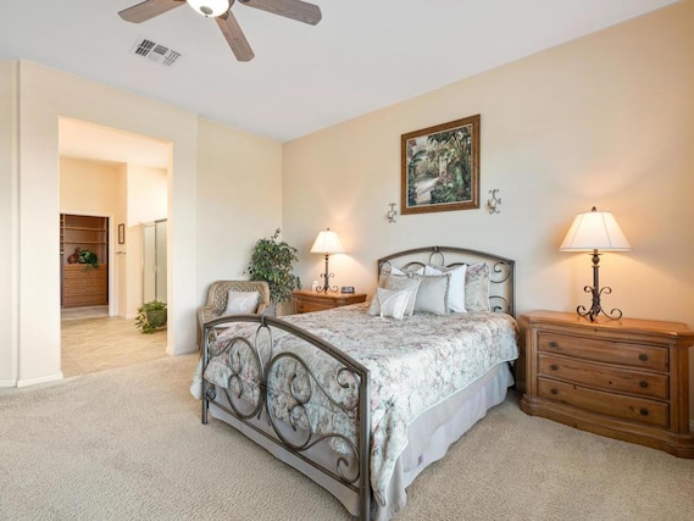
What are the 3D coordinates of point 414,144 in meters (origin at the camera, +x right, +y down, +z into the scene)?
(0.79, -1.35, 3.99)

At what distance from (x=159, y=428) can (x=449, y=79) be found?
4125mm

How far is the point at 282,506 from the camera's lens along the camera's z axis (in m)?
1.76

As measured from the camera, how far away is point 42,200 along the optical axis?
3.61 meters

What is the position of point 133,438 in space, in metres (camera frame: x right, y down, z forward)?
(-1.48, 1.24, 2.47)

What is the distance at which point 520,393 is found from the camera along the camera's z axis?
3.10 meters

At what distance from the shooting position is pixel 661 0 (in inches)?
95.6

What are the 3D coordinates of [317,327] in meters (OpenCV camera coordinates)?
(-0.21, 0.50, 2.58)

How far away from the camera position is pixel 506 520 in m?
1.61

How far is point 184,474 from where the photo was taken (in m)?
2.05

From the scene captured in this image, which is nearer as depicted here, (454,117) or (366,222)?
(454,117)

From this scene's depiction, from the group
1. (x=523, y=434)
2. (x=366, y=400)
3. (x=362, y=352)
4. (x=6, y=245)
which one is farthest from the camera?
(x=6, y=245)

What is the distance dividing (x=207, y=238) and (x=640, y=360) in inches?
193

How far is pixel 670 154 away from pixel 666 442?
2.02 meters

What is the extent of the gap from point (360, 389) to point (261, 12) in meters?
2.79

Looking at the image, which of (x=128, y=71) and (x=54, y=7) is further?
(x=128, y=71)

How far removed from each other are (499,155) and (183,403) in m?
3.70

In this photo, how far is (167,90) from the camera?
404 cm

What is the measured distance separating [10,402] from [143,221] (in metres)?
4.77

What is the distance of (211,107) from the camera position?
4491 mm

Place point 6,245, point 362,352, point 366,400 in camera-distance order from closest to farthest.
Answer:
point 366,400
point 362,352
point 6,245

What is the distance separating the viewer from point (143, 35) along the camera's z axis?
119 inches
